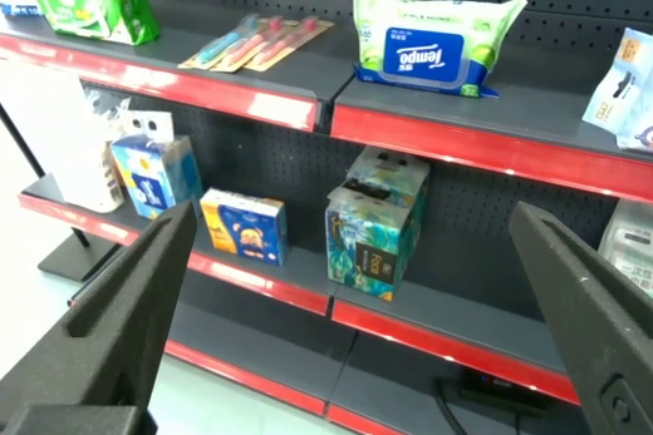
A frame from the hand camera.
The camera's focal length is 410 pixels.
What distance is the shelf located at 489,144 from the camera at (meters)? 0.458m.
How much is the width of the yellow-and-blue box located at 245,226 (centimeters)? 15.9cm.
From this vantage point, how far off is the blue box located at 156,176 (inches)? 30.9in.
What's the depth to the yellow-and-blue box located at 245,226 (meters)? 0.756m.
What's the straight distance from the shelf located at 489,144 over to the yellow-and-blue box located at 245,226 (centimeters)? 45.2cm.
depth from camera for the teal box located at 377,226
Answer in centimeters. 64.6cm.
